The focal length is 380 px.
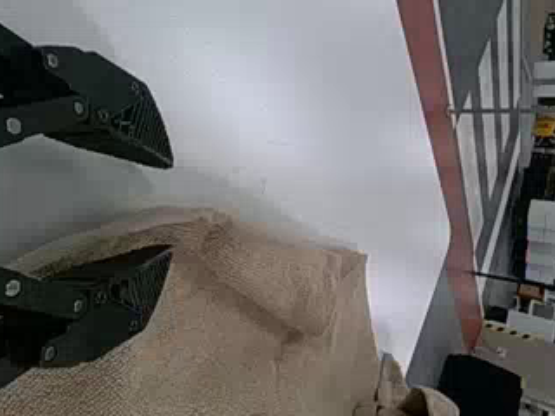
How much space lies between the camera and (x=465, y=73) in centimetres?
347.1

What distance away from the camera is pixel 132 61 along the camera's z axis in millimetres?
193

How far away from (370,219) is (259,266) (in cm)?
21.7

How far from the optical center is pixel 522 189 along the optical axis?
25.713 ft

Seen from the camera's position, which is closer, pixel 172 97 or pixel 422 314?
pixel 172 97

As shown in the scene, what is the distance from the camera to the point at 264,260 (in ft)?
0.827

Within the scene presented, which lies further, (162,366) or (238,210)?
(238,210)

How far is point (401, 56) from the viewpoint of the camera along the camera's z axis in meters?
0.431

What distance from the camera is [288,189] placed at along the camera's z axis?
305 mm

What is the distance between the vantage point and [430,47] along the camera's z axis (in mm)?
2711

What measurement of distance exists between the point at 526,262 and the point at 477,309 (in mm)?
2996

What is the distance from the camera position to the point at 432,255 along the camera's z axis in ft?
2.107

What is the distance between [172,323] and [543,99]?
8618 millimetres

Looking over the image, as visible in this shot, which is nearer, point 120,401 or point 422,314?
point 120,401

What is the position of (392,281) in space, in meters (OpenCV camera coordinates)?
(0.160, 0.102, 0.509)

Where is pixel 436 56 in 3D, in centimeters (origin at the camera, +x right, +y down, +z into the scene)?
(123.2, -117.8, 281.8)

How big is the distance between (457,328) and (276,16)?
5279mm

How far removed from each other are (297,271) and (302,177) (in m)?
0.083

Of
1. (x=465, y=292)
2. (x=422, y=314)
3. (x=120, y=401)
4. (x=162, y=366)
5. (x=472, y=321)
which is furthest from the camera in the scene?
(x=472, y=321)

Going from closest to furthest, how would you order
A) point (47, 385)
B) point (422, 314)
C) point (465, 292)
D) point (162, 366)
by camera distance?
point (47, 385) < point (162, 366) < point (422, 314) < point (465, 292)

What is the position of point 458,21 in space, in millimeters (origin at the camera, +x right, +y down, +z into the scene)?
(1564, -1610, 3113)

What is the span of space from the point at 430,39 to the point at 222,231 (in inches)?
118.21

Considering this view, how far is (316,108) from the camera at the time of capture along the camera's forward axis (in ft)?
1.041
